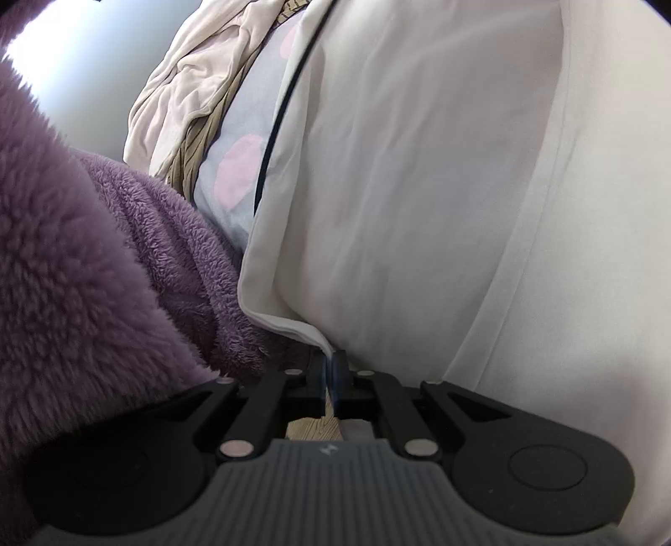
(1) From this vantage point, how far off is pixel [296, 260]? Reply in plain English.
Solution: From where the picture was taken, pixel [296, 260] is about 18.9 cm away.
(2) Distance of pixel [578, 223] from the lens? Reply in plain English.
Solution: Along the camera's viewing axis, pixel [578, 223] is 9.0 cm out.
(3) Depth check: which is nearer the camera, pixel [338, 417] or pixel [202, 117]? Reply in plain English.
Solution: Comparing how far pixel [338, 417] and pixel [202, 117] are from the camera, the nearer is pixel [338, 417].
